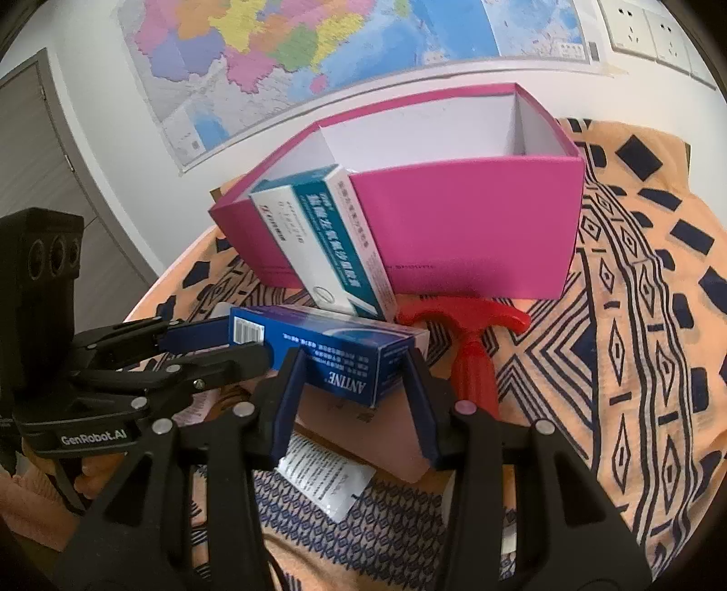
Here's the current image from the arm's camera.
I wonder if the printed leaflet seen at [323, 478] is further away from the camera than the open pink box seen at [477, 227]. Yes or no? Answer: No
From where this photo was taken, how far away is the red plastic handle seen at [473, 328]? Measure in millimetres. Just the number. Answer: 146
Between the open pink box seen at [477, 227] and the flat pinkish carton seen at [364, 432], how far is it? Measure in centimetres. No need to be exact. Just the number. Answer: 13
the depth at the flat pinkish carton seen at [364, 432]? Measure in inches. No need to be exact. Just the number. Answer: 5
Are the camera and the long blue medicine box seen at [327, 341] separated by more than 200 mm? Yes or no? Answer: No
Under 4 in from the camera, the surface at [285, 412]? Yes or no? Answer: Yes
